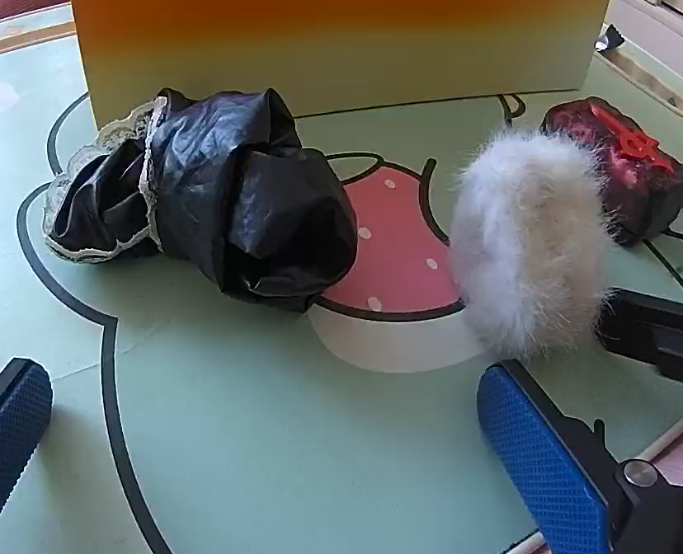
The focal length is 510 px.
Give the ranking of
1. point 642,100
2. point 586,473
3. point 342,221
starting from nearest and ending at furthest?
point 586,473 < point 342,221 < point 642,100

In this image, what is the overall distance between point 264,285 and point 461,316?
2.34 inches

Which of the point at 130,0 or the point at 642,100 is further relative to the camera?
the point at 642,100

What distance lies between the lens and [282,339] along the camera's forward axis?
0.419 ft

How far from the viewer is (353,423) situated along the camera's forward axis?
11.6cm

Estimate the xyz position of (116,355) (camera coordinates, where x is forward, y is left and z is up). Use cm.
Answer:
(11.7, 5.5, -2.1)

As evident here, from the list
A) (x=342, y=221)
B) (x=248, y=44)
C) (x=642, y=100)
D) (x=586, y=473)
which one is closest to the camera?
(x=586, y=473)

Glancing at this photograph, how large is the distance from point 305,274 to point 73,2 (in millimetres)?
110

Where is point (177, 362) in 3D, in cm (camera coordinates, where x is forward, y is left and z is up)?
(11.9, 3.9, -2.2)

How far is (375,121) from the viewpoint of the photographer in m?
0.194

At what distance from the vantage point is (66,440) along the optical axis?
3.95 inches

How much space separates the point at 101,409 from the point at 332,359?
0.188ft

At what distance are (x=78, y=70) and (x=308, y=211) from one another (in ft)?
0.569

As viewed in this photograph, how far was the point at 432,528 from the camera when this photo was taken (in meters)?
0.102

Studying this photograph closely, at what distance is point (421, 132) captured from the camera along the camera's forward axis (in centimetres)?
19.4

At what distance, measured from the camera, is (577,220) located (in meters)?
0.113

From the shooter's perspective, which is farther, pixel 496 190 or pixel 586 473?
pixel 496 190

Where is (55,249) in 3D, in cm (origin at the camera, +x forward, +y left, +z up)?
(12.1, 7.6, 0.6)

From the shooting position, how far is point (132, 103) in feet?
0.513

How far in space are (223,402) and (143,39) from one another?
0.114 meters

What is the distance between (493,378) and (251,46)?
128 mm

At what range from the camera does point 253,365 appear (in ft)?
0.399

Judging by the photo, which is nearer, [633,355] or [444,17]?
[633,355]
